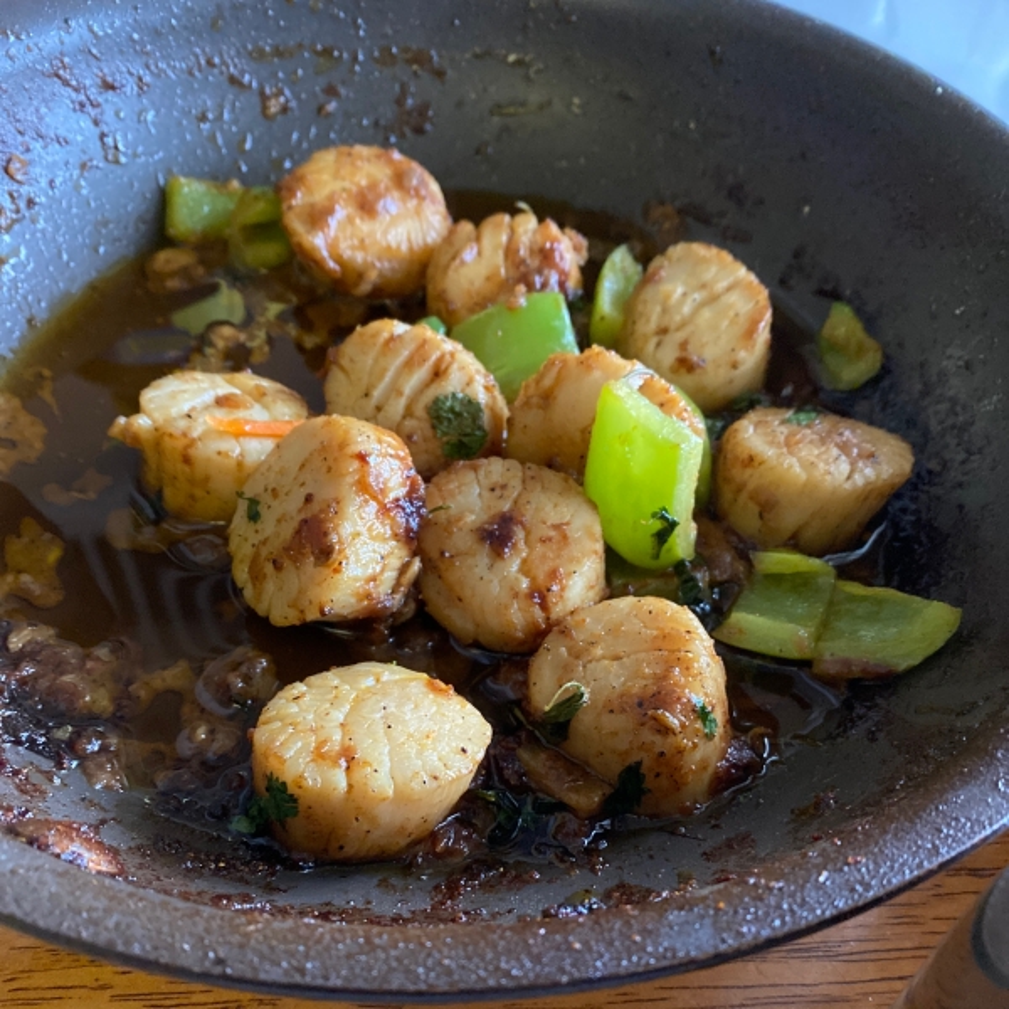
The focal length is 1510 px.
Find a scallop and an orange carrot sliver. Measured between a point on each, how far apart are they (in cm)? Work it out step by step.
Scallop: pixel (365, 759), depth ≈ 25.4 cm
Orange carrot sliver: pixel (253, 426), depth ≈ 30.8 cm
Offset across the image ≈ 6.5 cm
Depth offset = 30.8 − 25.4 = 5.4 cm
Straight-line distance = √(offset across the image² + depth offset²) = √(6.5² + 5.4²) = 8.5 cm
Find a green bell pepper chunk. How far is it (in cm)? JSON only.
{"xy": [643, 478], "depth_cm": 28.9}
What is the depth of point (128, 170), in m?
0.356
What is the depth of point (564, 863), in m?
0.264
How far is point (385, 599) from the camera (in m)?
0.283
